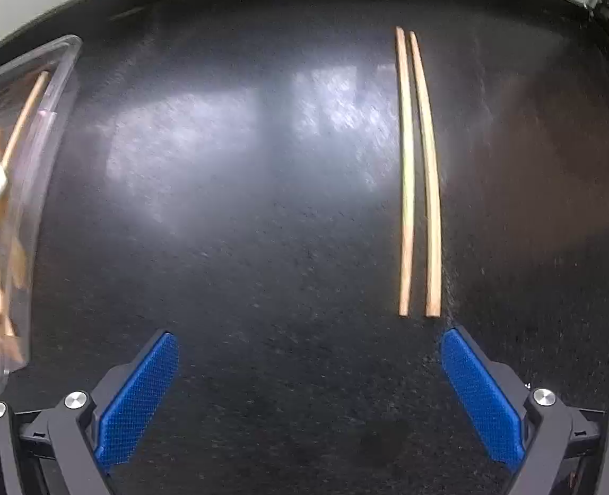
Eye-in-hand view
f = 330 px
[request] Point (559, 191) further away than point (556, 103)? Return a boolean.
[reply] False
[request] What's the distance from my viewpoint to the dark glossy countertop at (252, 212)? Give it in cm. Just the number.
[reply] 18.9
[request] Can you tell how far point (277, 201) is from the camera? Give it in cm. Just the number.
[reply] 19.2
[request] how far away is point (85, 167) from the camera in this shot
Give it in cm. Just the number.
[reply] 19.3
[request] If I'm looking through this camera, how far away is point (36, 148)? Give it in cm. Just the number.
[reply] 17.4
[request] Find the distance between point (457, 252) and the camera. Give it in cm. Just the number.
[reply] 18.9
[request] From where this photo was taken, how far away is point (480, 180)? Give it in cm. Just the number.
[reply] 20.6
[request] How far is point (85, 167) to the dark glossy countertop at (252, 212)? Give it in cm. Just the number.
[reply] 13.3
